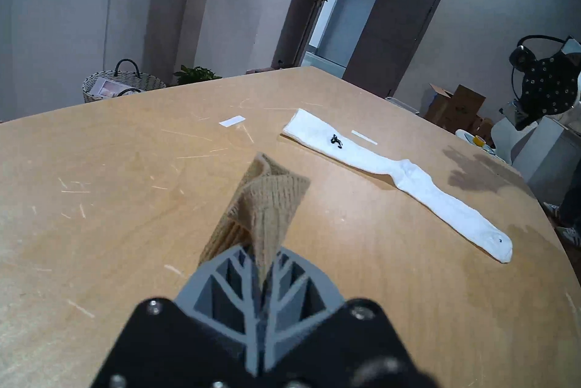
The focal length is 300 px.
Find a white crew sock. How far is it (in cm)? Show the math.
Pixel: (425, 189)
Opposite edges: (293, 116), (512, 245)
Size in the image = sqrt((512 - 293)**2 + (245 - 116)**2) = 254 px
Actual size ~ 29.6 cm
Depth = focal length * actual size / size in the image = 300 * 29.6 / 254 = 35.0 cm
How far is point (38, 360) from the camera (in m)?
0.10
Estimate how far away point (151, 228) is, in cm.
18.8
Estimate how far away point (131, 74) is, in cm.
148.9
